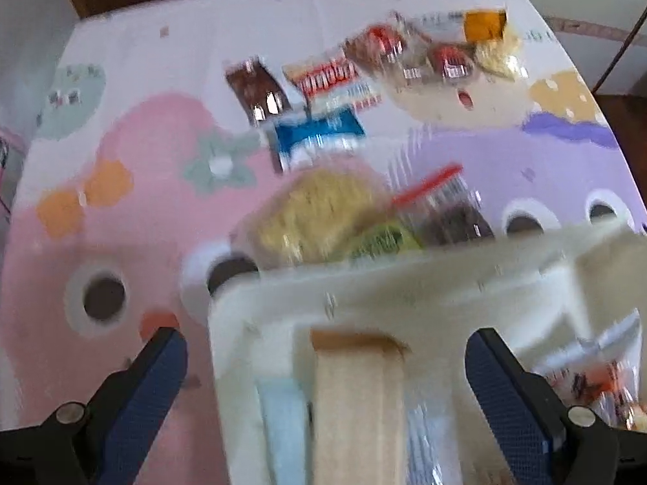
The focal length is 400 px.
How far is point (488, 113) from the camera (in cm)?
36.2
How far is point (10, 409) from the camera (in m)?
0.242
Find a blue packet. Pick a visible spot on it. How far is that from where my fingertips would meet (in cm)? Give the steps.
Where the fingertips would meet: at (320, 330), depth ~ 13.1 cm
Blue packet: at (336, 132), depth ~ 32.8 cm
Ahead = object depth - fingertip depth = 32.8 - 13.1 = 19.7 cm
Right of the fingertips ~ 1.3 cm
Down from the fingertips ~ -11.5 cm
Straight-line distance = sqrt(ahead**2 + right**2 + down**2) = sqrt(19.7**2 + 1.3**2 + (-11.5)**2) = 22.8 cm
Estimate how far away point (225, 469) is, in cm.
23.8
